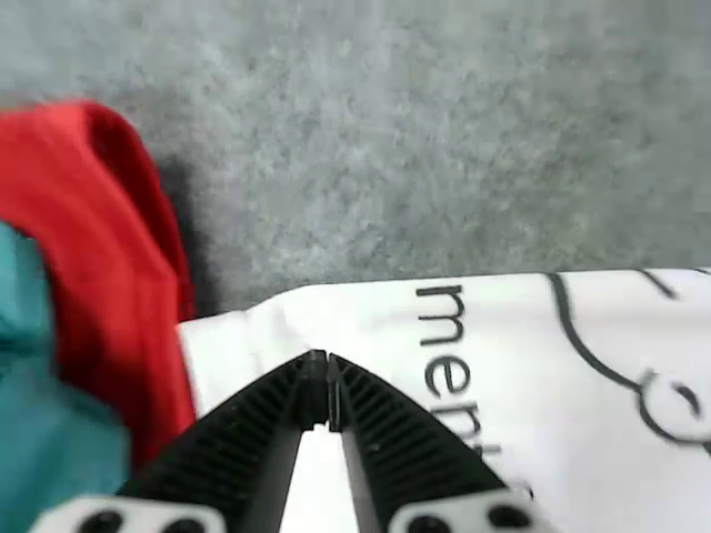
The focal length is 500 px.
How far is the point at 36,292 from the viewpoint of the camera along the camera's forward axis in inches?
5.11

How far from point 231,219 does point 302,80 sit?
0.139 feet

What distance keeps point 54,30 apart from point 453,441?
141 mm

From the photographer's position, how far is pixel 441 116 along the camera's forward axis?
135mm

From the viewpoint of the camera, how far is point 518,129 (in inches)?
5.29

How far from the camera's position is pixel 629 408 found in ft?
0.48

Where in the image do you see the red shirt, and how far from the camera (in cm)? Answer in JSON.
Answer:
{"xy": [101, 279], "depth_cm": 13.6}

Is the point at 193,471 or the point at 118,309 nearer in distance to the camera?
the point at 193,471

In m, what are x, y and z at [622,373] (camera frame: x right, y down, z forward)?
(0.080, 0.032, 0.146)

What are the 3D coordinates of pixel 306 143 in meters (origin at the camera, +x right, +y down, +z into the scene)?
(-0.010, -0.032, 0.137)

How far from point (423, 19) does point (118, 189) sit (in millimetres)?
88

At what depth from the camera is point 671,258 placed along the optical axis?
0.456ft

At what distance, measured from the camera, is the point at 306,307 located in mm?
144

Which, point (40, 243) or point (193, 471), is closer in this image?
point (193, 471)

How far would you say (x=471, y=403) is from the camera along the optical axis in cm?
15.0

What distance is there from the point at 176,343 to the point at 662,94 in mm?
144

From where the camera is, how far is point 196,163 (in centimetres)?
14.0
